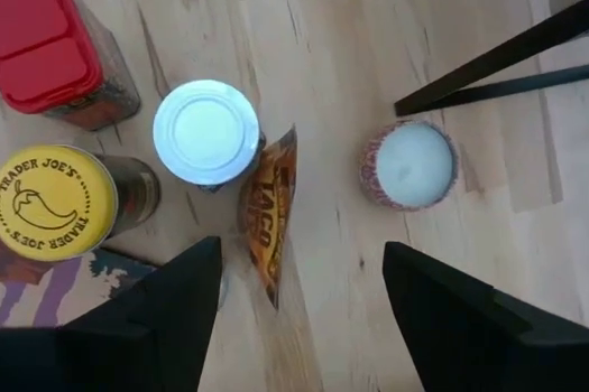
Query: how far to strafe and how far to raise or lower to aim at the red lid
In m, please. Round it. Return JSON. Use signs: + is right and down.
Result: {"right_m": -0.13, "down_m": -0.07}
Query: Along the gripper's axis, how far is the red lid ahead of the jaws in m? Round it. Return JSON.
Result: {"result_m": 0.09}
